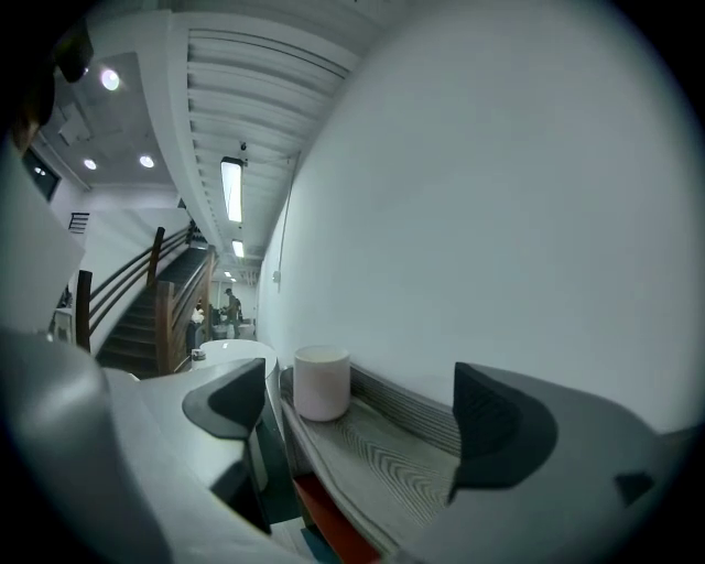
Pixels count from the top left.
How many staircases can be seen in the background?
There is one staircase.
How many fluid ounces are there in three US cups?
Three US cups hold 24 US fluid ounces.
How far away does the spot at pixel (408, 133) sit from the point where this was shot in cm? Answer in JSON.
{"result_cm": 25.2}
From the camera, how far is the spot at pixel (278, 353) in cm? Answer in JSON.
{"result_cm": 109.5}
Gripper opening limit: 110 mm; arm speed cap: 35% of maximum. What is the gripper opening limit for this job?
110 mm
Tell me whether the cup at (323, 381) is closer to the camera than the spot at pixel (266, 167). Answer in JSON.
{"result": true}
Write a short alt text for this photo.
Gripper reaching toward a pale pink cup
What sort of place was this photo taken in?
A white-walled indoor space with strip lights
